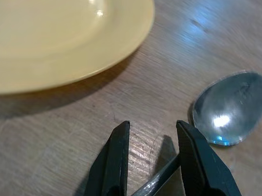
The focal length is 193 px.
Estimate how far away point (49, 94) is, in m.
0.108
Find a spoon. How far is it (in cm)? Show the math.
Pixel: (230, 107)
Opposite edges: (211, 85), (253, 127)
Size in pixels = sqrt((253 - 211)**2 + (127 - 85)**2) = 59 px
Actual size ~ 3.6 cm
Distance from the camera = focal length * actual size / size in pixels = 193 * 3.6 / 59 = 11.8 cm
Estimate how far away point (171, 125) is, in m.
0.118
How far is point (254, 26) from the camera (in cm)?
17.6
